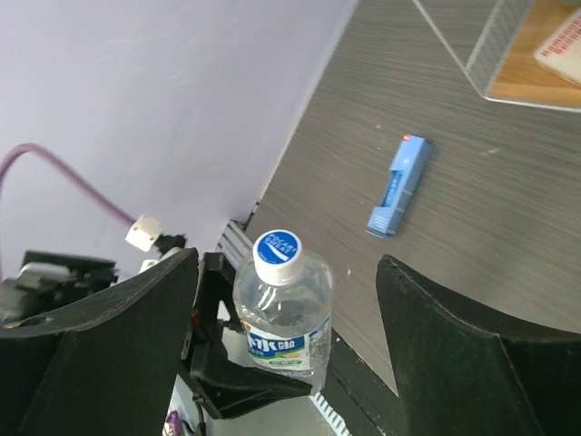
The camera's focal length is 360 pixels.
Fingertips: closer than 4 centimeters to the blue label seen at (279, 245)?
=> no
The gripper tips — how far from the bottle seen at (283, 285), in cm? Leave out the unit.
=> 7.6
